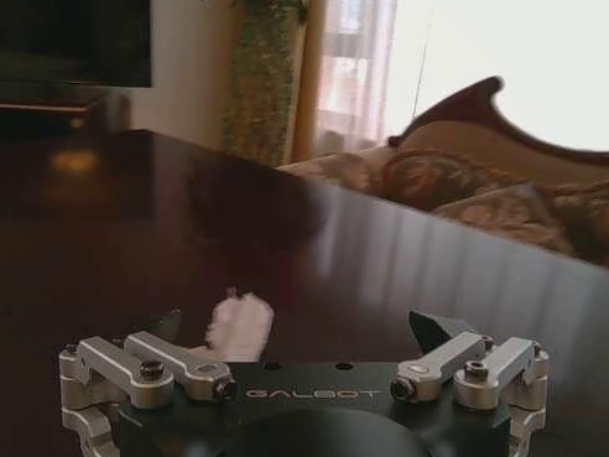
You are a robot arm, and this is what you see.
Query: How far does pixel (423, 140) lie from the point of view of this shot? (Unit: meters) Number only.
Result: 1.70
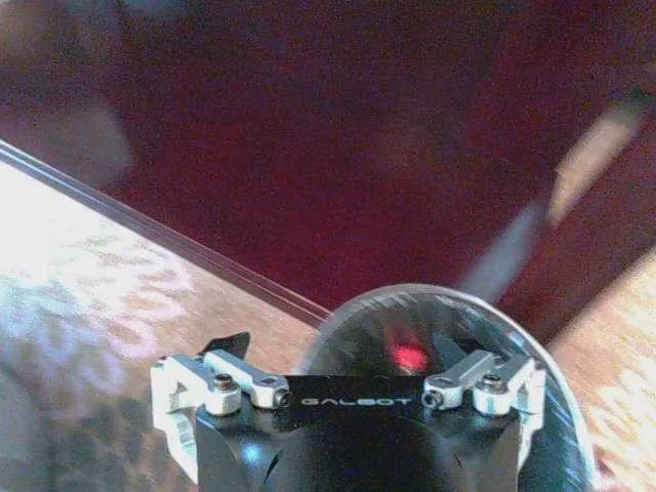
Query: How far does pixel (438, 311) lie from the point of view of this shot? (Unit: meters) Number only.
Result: 0.35
